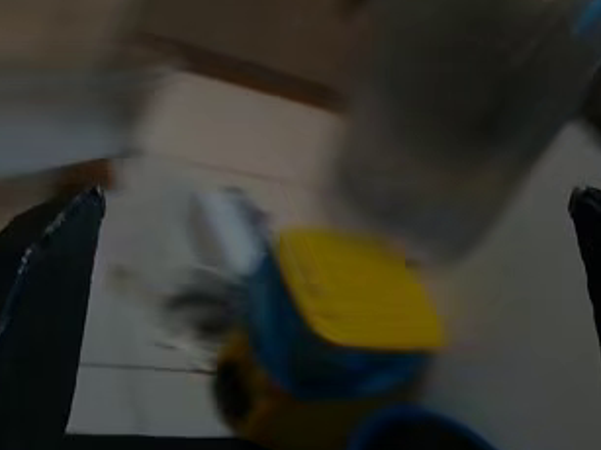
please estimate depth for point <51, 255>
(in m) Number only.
0.091

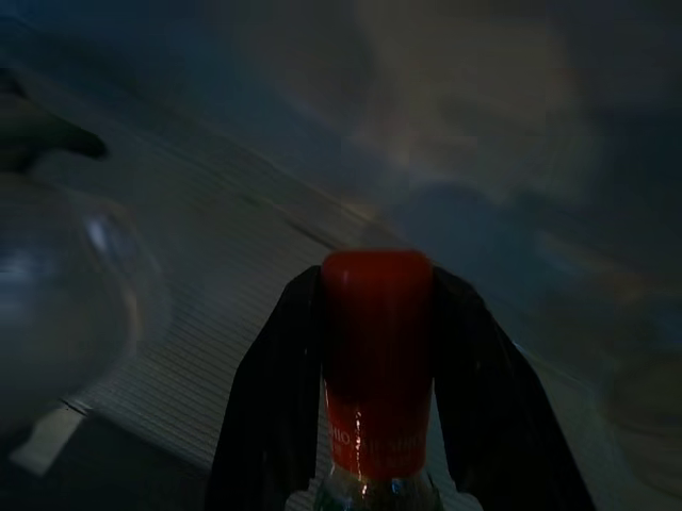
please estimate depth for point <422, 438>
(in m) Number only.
0.095

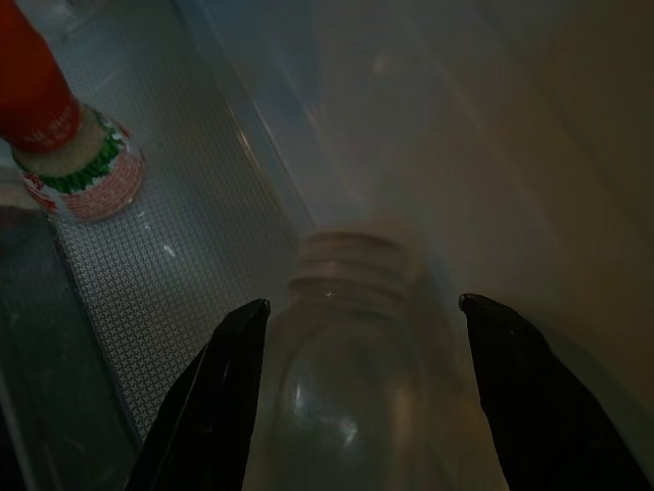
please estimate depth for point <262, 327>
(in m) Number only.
0.104

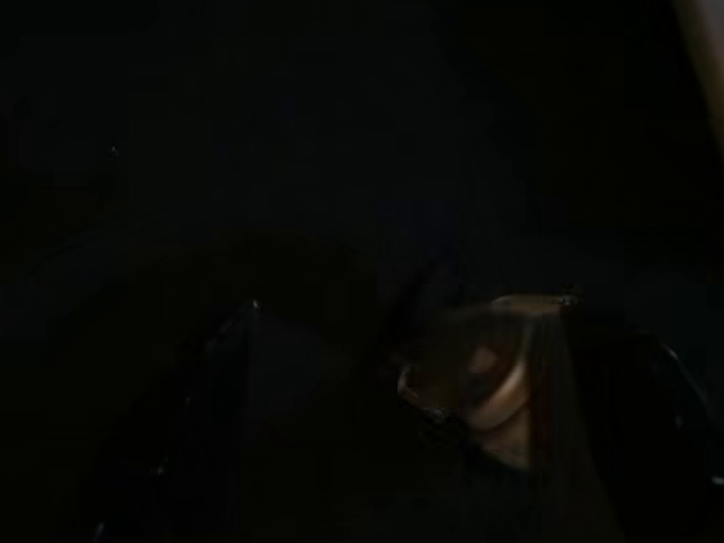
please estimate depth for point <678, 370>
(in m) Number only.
0.076

